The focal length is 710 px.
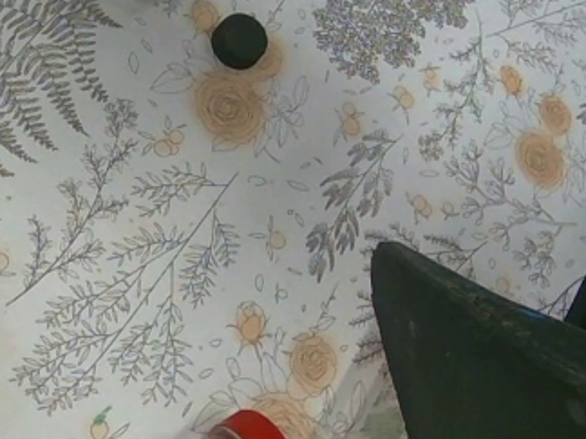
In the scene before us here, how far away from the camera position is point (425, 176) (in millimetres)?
440

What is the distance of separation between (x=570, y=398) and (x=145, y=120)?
30.4 cm

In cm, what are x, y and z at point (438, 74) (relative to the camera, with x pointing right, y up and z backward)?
(9.1, 9.3, -46.9)

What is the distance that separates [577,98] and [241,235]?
287 millimetres

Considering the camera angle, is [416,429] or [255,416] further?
[255,416]

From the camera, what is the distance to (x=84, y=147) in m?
0.34

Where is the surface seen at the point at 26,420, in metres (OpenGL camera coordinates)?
(-0.114, -0.087, -0.296)

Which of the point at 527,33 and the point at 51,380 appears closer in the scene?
the point at 51,380

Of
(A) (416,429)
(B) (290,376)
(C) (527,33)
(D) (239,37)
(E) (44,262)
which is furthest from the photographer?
(C) (527,33)

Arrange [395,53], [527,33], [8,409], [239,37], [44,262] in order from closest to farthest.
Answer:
[8,409] → [44,262] → [239,37] → [395,53] → [527,33]

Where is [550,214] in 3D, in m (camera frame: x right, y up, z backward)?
(0.160, 0.004, -0.481)

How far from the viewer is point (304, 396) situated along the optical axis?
0.36 metres

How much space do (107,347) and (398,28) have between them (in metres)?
0.28

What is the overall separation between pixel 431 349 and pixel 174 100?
275 millimetres

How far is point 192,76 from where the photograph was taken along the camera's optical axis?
0.38 metres

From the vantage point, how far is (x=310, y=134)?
408mm

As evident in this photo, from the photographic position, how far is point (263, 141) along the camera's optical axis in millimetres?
391

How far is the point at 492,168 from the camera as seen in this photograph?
0.47 m

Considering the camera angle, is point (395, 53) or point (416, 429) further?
point (395, 53)

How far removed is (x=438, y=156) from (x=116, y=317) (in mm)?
225

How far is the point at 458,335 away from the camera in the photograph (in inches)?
4.41

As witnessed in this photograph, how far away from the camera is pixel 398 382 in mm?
142

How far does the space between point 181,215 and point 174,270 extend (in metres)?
0.03
